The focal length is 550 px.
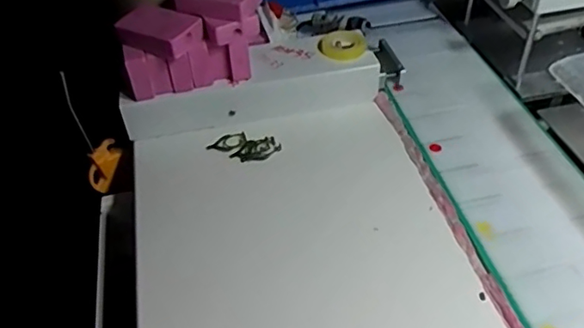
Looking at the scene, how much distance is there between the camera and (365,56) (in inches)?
21.53

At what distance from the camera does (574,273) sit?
40.3 cm

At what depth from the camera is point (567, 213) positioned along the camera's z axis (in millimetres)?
444

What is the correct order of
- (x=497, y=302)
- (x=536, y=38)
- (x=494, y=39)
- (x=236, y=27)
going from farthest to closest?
(x=494, y=39) → (x=536, y=38) → (x=236, y=27) → (x=497, y=302)

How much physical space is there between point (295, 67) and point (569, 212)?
277 millimetres

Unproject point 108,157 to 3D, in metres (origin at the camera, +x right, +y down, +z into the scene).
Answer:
(-0.186, -0.007, 0.562)

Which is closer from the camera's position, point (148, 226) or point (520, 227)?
point (520, 227)

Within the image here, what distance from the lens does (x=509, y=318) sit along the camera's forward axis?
387mm

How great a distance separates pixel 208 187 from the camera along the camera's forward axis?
522 millimetres

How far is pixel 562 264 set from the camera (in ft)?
1.34

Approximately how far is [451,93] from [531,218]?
0.556ft

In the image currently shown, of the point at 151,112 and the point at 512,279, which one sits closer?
the point at 512,279

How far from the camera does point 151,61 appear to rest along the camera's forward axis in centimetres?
49.2

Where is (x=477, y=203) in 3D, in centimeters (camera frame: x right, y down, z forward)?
(15.2, 3.3, 45.6)

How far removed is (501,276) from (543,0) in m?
0.26

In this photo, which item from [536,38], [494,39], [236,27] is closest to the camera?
[236,27]

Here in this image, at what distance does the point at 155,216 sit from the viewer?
0.52 meters

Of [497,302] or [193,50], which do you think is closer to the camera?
[497,302]

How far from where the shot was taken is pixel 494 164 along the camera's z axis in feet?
1.59

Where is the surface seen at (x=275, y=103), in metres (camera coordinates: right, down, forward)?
(-0.016, -0.059, 0.543)

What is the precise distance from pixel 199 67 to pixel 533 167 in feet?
1.02

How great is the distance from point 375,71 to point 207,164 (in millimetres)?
188

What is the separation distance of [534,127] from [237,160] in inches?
11.18
